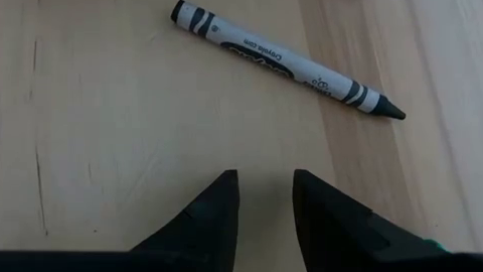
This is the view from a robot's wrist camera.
Operator: Which way is the silvery grey crayon seen at 198,20 from the fingertips, left or right, and how far?
a. right 2.2 centimetres
b. left 2.2 centimetres
Robot: b. left 2.2 centimetres
Operator: How far ahead of the fingertips, along the approach axis, is the silvery grey crayon seen at 198,20?
a. 2.0 centimetres
b. 0.9 centimetres
Robot: a. 2.0 centimetres
Operator: Seen from my wrist camera, is the silvery grey crayon seen at 198,20 above or below my line, and how far?
a. down 5.1 centimetres
b. up 5.1 centimetres
Robot: b. up 5.1 centimetres
